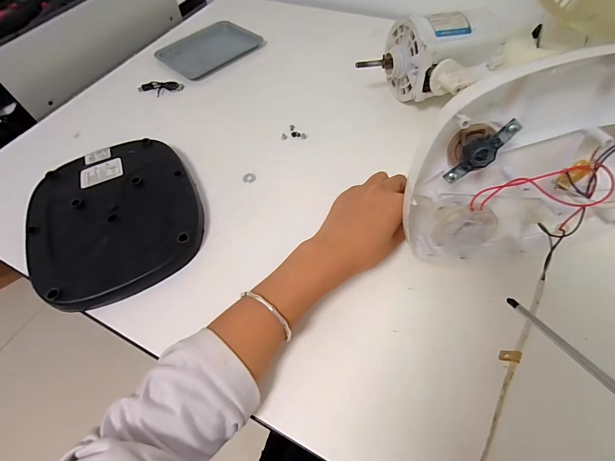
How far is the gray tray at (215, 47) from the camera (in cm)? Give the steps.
Edge pixels: (154, 55), (263, 40)
True size ≈ 20.3 cm
Size in the image = √((263 − 154)² + (55 − 40)²) = 110 px
Focal length ≈ 310 px
Depth = focal length × true size ÷ size in the image = 310 × 20.3 ÷ 110 = 57.2 cm
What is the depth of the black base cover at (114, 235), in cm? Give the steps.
Edge pixels: (25, 258), (198, 191)
True size ≈ 21.6 cm
Size in the image = √((198 − 25)² + (258 − 191)²) = 186 px
Depth = focal length × true size ÷ size in the image = 310 × 21.6 ÷ 186 = 36.0 cm
